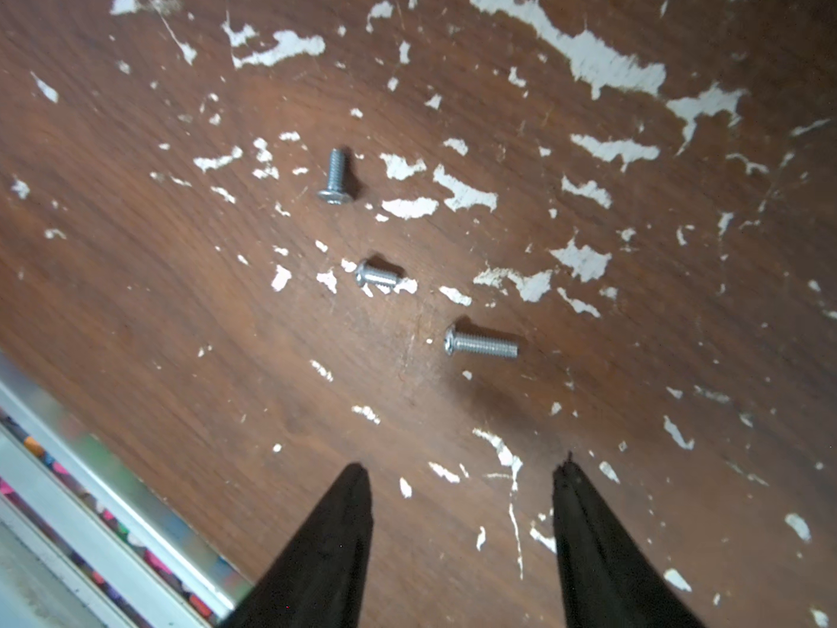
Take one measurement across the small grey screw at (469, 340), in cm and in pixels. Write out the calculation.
Real span ≈ 2.2 cm
Opposite edges: (444, 339), (516, 343)
Apparent span = sqrt((516 - 444)^2 + (343 - 339)^2) = 72 px
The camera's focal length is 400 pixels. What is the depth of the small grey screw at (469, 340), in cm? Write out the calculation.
Distance = focal length * real span / apparent span = 400 * 2.2 / 72 = 12.2 cm
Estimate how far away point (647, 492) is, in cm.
12.5
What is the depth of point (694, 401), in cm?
11.9
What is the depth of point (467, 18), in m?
0.120
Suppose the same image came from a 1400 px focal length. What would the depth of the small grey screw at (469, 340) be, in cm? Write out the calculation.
Distance = focal length * real span / apparent span = 1400 * 2.2 / 72 = 42.8 cm
